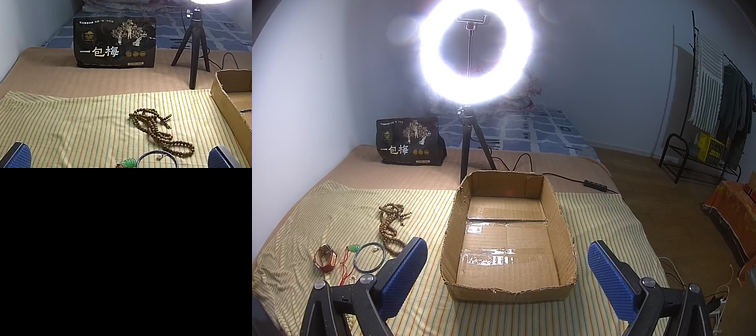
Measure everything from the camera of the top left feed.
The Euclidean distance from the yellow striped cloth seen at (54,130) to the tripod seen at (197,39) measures 16 inches.
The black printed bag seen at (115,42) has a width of 6 inches.
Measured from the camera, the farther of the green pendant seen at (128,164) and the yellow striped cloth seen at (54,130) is the yellow striped cloth.
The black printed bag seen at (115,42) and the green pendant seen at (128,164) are 14 inches apart.
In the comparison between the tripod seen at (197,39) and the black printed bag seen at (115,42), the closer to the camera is the tripod.
